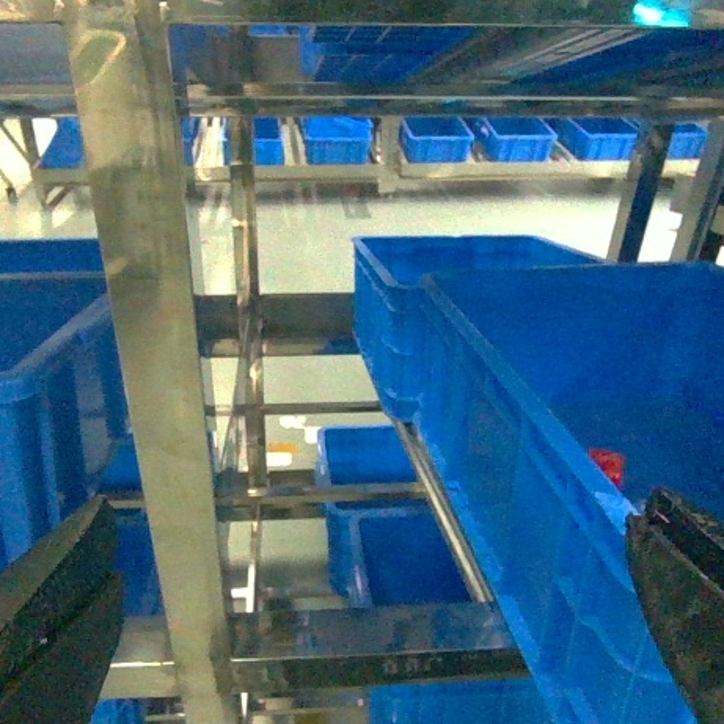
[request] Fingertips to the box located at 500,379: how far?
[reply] 33.9 cm
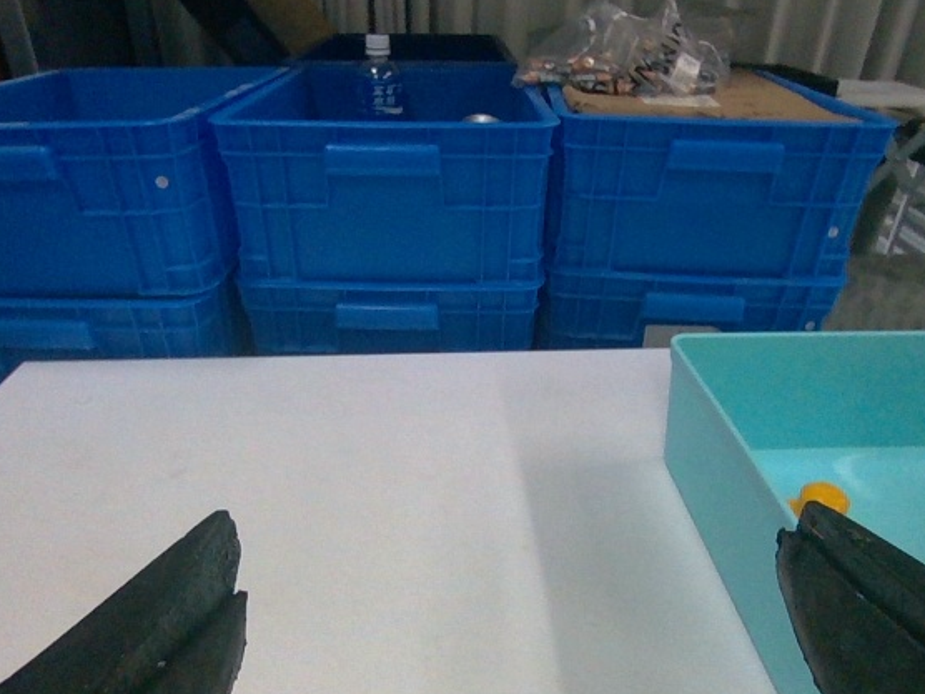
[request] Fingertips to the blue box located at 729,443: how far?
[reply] 31.0 cm
